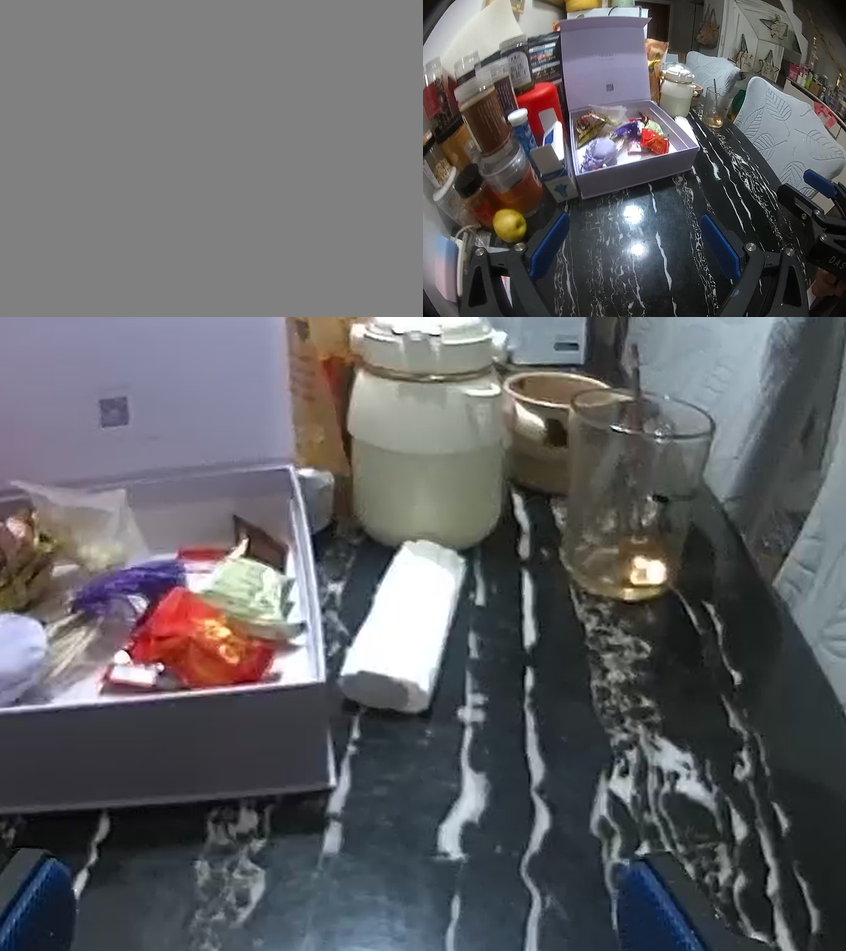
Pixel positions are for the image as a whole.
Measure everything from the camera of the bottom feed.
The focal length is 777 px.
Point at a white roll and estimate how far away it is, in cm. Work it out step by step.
Pixel: (408, 626)
Endpoints: (366, 616), (447, 641)
Span in pixels = sqrt((447 - 366)**2 + (641 - 616)**2) = 85 px
Actual span ~ 4.3 cm
Depth = focal length * actual span / span in pixels = 777 * 4.3 / 85 = 39.3 cm
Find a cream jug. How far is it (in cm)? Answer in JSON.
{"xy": [426, 438], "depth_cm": 43.2}
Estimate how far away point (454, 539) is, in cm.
47.4
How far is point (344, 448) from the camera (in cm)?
48.9
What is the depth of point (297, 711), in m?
0.307
